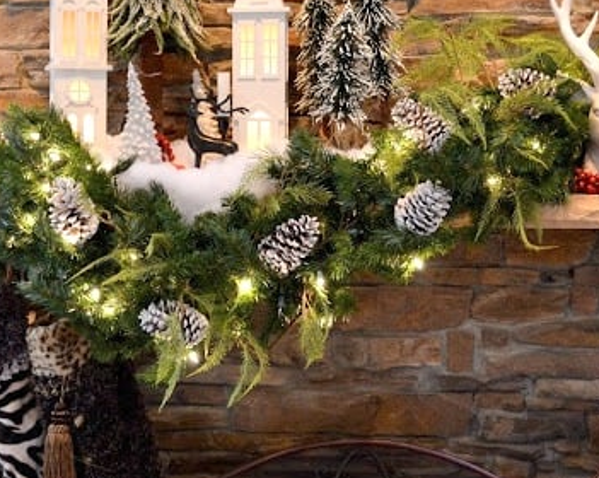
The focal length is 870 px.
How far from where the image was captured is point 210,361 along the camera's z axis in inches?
60.8

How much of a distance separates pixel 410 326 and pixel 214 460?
0.54m

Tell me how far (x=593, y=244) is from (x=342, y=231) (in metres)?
0.68

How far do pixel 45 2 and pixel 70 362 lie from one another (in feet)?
2.74

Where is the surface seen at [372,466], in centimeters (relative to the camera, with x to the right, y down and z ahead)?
(16, 48, 188)

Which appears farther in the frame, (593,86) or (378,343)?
(378,343)

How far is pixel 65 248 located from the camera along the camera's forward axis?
1.56m

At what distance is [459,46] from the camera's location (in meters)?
1.71

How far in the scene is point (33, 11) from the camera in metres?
2.01

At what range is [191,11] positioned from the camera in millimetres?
1784

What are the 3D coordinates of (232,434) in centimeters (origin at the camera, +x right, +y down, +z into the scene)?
(-15, 44, 204)

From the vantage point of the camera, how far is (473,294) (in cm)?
196

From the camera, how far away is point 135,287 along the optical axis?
1538 mm

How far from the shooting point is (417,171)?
152cm

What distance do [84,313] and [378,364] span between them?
70 centimetres

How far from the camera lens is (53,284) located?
159 cm

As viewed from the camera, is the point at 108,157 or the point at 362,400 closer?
the point at 108,157

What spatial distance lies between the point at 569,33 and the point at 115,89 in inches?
39.1

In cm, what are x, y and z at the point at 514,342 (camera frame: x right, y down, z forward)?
(49, 23, 195)

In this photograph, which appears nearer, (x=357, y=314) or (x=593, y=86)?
(x=593, y=86)

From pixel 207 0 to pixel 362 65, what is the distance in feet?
1.51
